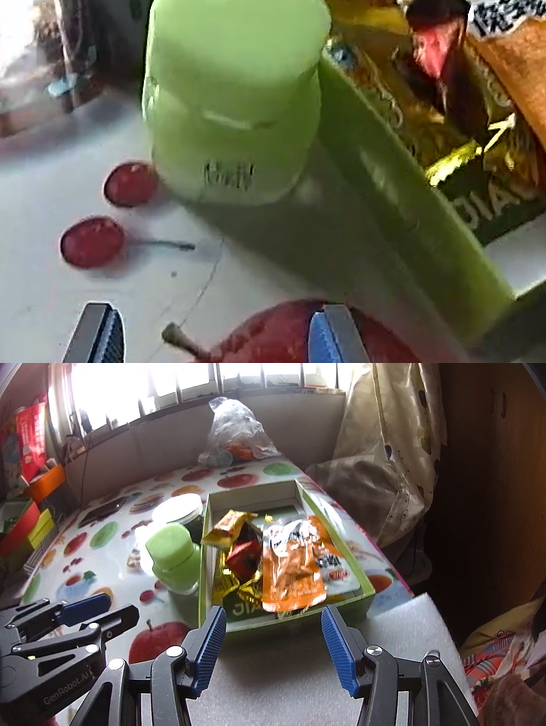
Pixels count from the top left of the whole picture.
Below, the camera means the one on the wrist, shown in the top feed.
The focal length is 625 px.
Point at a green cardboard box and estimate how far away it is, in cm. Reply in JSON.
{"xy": [418, 235], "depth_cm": 17.8}
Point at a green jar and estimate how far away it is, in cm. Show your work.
Location: (231, 94)
Edge pixels: (145, 72), (320, 90)
Apparent size = sqrt((320 - 145)**2 + (90 - 72)**2) = 176 px
Physical size ~ 4.8 cm
Depth = focal length * physical size / apparent size = 625 * 4.8 / 176 = 17.0 cm
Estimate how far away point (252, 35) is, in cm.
16.2
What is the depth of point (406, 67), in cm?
20.4
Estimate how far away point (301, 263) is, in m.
0.19
